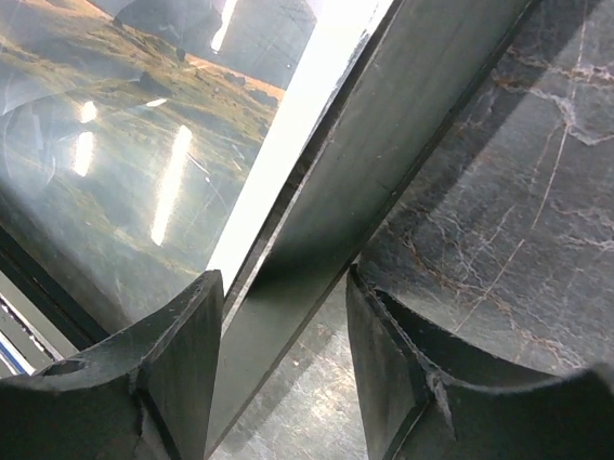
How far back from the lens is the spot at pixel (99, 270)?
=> 22.9 cm
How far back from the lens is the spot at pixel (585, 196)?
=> 10.8 cm
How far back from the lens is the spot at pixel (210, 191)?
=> 16.6 cm
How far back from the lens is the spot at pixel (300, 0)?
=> 11.8 cm
